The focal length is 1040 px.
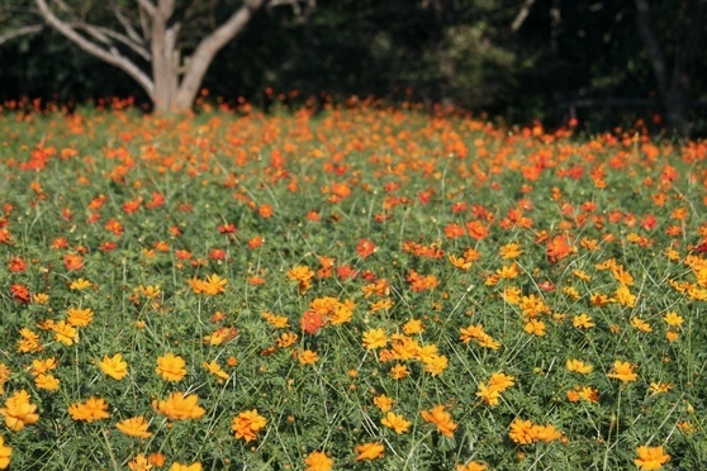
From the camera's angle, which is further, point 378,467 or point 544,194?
point 544,194

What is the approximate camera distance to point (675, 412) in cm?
320

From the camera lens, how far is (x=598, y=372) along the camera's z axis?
133 inches

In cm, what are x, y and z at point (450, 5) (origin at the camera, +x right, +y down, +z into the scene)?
(158, -374, 1676)

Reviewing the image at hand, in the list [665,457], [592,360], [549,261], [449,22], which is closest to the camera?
[665,457]

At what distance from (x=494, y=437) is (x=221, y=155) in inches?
193

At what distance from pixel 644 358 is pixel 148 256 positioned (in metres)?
2.03

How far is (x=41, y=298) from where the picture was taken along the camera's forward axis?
3.61 meters

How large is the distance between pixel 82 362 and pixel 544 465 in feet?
5.16

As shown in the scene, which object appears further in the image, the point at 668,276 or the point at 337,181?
the point at 337,181

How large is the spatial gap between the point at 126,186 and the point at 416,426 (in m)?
3.73

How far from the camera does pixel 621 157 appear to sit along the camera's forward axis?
6.96 m

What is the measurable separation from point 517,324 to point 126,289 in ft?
5.38

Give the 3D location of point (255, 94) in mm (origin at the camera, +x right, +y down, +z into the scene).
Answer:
(-1671, -2405, 17635)

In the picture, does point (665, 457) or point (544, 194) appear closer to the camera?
point (665, 457)

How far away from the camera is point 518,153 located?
747 cm

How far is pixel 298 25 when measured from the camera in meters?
17.4

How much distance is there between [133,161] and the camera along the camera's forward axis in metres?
6.46

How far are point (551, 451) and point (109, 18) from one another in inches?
571

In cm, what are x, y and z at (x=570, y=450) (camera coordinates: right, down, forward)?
(63, 63, 301)

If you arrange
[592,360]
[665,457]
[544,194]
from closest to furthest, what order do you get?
[665,457] → [592,360] → [544,194]

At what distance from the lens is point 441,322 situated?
3729 mm

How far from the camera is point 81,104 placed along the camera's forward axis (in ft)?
58.3
